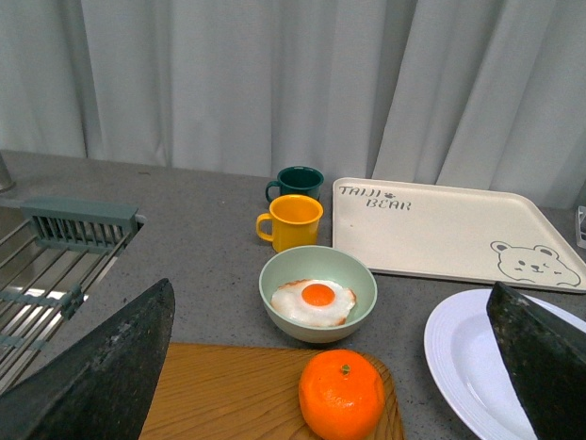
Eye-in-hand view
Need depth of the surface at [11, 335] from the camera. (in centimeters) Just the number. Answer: 48.0
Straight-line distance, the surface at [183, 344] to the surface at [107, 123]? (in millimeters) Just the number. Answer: 529
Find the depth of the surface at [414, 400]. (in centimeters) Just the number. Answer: 37.4
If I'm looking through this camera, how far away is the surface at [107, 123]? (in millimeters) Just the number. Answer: 738
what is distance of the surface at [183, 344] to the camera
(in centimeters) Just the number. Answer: 39.8
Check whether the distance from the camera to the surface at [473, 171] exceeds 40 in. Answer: Nope.
